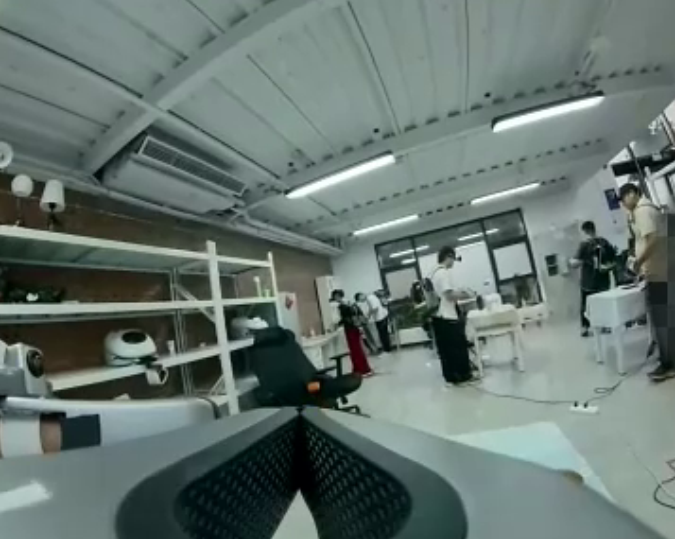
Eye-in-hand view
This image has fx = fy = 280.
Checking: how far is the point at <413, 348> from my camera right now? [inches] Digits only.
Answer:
241.8
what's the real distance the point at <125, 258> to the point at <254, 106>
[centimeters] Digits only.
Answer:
164.1
